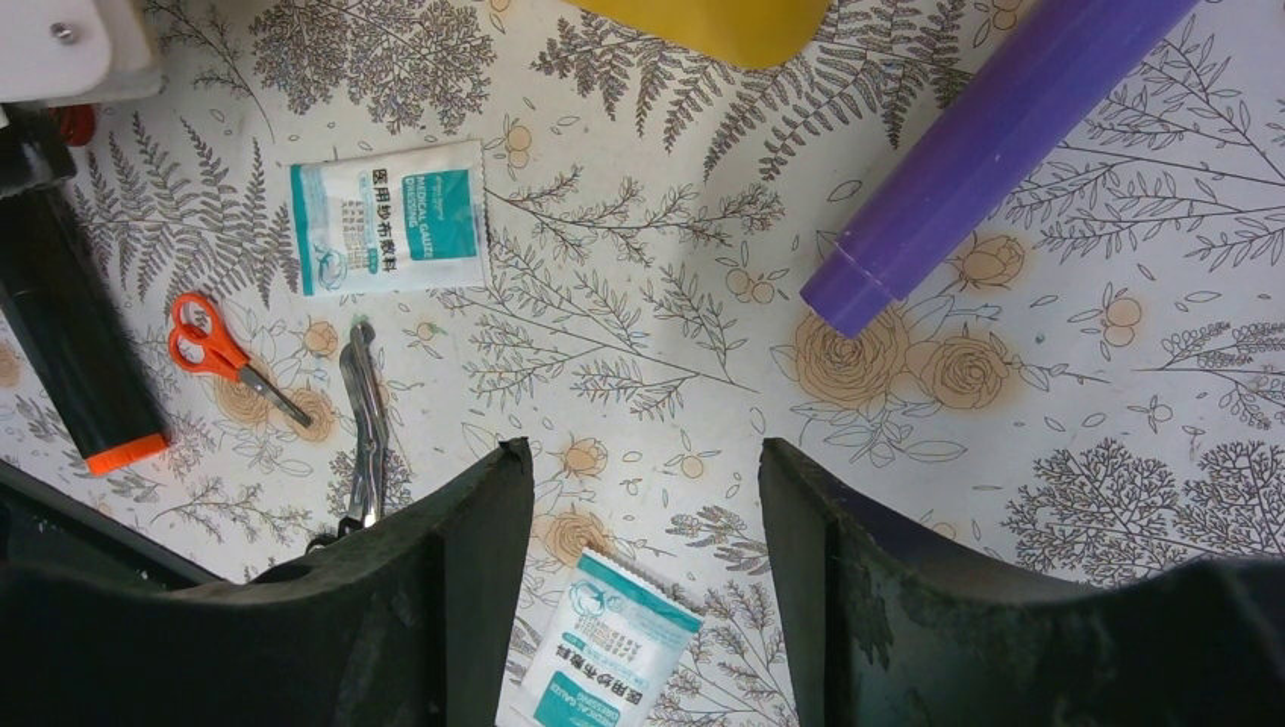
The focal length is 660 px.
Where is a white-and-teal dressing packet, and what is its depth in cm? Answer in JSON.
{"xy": [390, 208], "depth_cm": 28.2}
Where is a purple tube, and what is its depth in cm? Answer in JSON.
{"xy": [1082, 41], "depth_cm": 18.1}
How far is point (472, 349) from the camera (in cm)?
28.7
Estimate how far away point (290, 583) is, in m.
0.070
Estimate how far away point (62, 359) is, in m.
0.319
